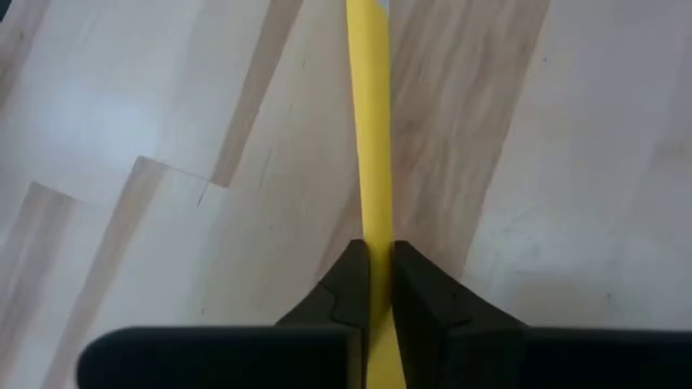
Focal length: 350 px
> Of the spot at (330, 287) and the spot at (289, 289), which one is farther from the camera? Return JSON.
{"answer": "spot at (289, 289)"}
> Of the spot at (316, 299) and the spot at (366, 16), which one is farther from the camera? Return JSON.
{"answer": "spot at (366, 16)"}
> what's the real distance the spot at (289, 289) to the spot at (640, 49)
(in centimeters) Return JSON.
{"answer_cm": 11.6}
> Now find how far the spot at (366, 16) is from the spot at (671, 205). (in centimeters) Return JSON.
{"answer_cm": 9.2}
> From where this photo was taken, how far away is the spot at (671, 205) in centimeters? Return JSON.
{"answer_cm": 8.8}
